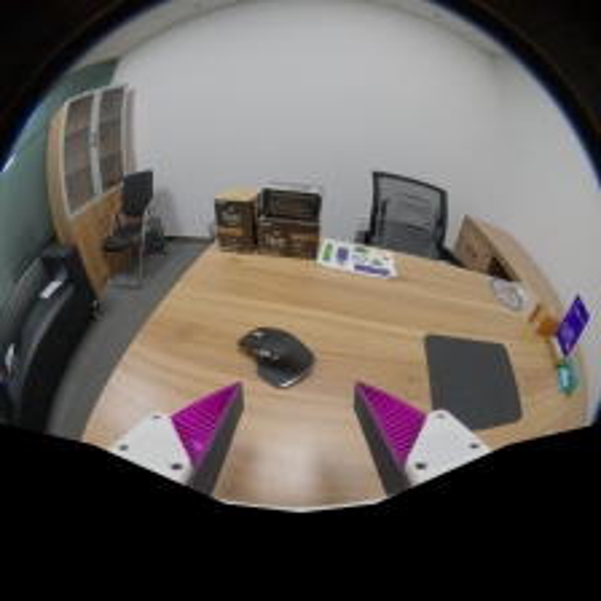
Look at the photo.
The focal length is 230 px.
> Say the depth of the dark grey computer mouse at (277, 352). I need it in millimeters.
Approximately 323 millimeters.
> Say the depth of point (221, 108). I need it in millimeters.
Approximately 1225 millimeters.
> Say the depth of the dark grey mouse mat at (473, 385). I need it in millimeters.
Approximately 320 millimeters.
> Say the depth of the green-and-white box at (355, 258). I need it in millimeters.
Approximately 598 millimeters.
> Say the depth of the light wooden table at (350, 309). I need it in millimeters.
Approximately 456 millimeters.
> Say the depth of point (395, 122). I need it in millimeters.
Approximately 1131 millimeters.
